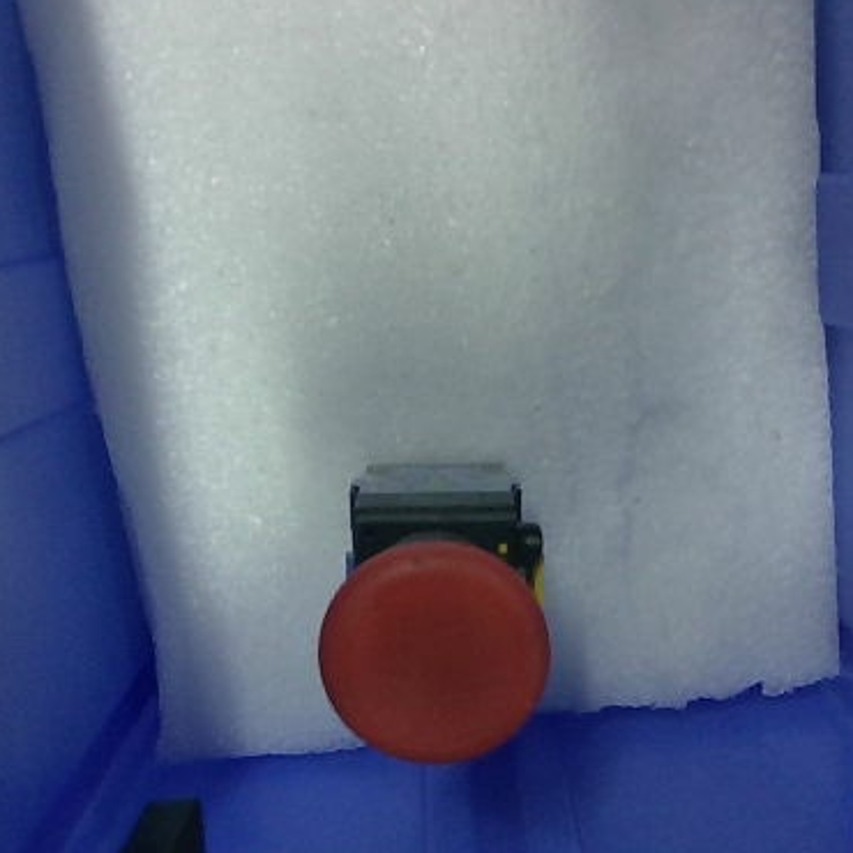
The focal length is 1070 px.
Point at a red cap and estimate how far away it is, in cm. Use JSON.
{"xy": [436, 651], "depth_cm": 17.4}
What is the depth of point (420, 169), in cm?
23.4
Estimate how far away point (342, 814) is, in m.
0.238
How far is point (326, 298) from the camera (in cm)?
23.9
